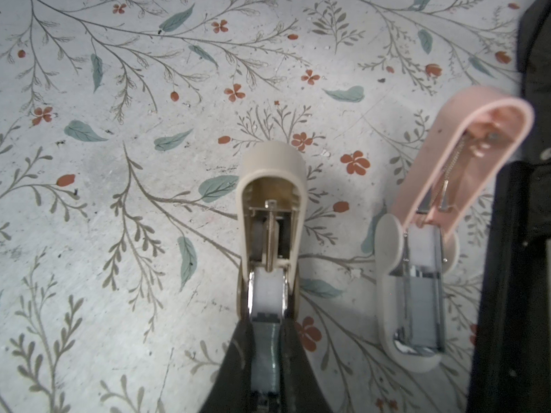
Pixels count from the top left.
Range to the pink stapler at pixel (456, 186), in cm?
10.2cm.

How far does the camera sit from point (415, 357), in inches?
4.3in.

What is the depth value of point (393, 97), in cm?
16.2cm.

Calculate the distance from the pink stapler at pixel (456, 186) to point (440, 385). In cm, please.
8.8cm.

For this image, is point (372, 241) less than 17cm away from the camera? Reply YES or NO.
YES.

